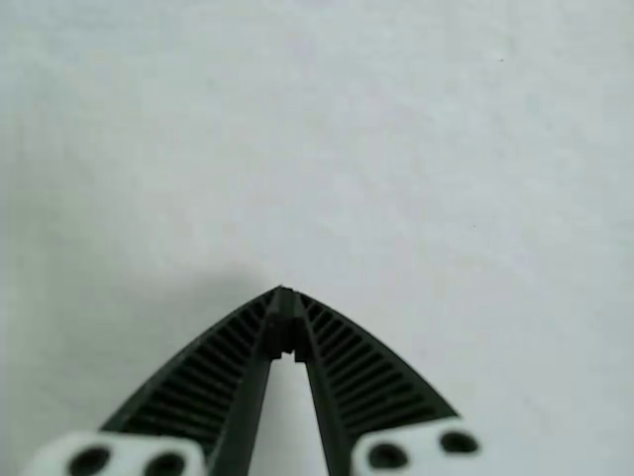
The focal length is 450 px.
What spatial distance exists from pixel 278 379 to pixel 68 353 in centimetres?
7.3

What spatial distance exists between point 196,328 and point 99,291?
3.7cm

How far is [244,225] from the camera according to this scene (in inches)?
6.24

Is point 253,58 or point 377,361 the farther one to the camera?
point 253,58

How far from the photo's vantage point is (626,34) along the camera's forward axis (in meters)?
0.17

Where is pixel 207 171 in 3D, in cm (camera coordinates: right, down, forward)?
(-4.0, -2.4, 16.2)

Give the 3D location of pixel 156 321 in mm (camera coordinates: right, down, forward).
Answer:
(-55, 29, 154)

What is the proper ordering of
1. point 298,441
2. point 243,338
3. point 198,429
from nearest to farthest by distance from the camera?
1. point 198,429
2. point 243,338
3. point 298,441

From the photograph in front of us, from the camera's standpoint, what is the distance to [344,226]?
0.518ft

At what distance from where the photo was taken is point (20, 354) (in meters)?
0.15

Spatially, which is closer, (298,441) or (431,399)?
(431,399)

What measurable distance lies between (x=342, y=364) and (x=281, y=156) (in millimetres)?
85

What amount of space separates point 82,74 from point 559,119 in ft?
0.58

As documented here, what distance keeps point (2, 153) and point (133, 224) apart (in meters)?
0.05

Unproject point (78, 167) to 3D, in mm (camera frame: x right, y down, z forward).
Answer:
(-86, -26, 163)

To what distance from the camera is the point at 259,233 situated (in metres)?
0.16

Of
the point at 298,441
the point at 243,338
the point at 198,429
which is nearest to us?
the point at 198,429

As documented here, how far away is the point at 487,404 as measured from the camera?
0.15 m

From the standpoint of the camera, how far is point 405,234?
0.516 ft

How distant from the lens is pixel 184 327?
0.503 feet

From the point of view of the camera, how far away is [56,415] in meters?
0.15

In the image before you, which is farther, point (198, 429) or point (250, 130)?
point (250, 130)

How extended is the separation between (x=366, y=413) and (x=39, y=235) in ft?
0.44
